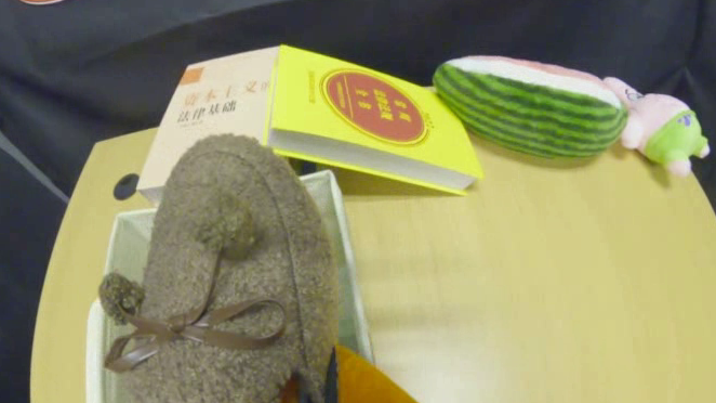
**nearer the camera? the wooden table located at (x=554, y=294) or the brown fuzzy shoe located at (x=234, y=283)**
The brown fuzzy shoe is the nearer one.

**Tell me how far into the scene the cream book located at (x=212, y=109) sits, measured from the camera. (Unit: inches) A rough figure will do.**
I'd say 16 in.

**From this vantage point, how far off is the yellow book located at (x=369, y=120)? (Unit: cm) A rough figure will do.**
The depth is 37 cm.

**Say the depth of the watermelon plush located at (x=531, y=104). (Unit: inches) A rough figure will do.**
Roughly 15 in.

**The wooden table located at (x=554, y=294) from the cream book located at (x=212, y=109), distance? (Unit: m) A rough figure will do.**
That's roughly 0.49 m.

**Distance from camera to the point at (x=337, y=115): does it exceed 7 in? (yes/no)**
yes

